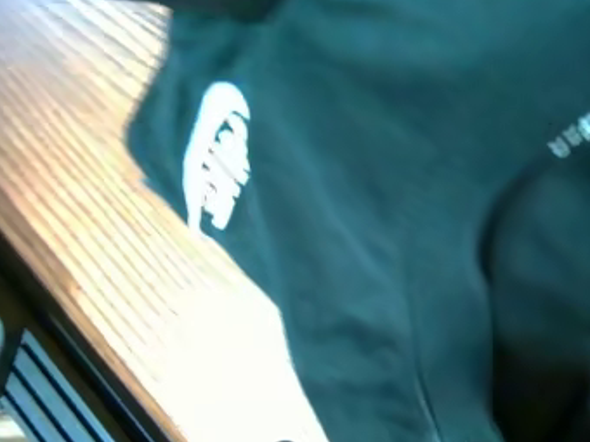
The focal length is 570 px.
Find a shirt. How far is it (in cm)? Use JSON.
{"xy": [399, 182], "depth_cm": 15.9}
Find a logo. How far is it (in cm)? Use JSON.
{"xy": [217, 155], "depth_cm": 19.0}
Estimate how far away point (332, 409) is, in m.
0.19
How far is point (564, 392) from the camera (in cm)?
15.0
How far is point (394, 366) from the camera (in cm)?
17.2
